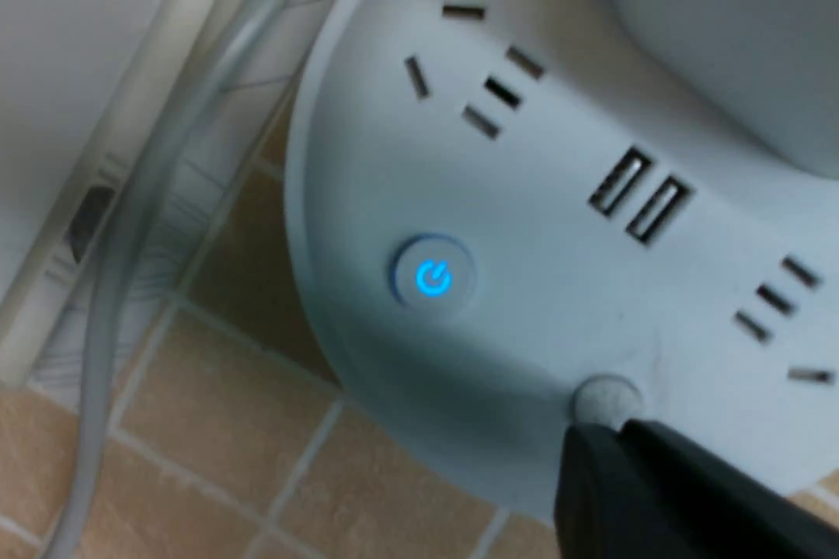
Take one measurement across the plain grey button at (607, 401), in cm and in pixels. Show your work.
Real size ≈ 1.3 cm
Edges: (573, 396), (643, 407)
Size in the image = √((643 - 573)² + (407 - 396)²) = 71 px
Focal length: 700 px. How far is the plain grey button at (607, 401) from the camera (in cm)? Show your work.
Depth = focal length × real size / size in the image = 700 × 1.3 / 71 = 12.8 cm
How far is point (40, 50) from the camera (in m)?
0.13
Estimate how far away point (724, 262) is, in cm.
12.9
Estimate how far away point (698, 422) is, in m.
0.13
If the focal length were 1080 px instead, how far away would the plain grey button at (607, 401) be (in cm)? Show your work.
Depth = focal length × real size / size in the image = 1080 × 1.3 / 71 = 19.8 cm
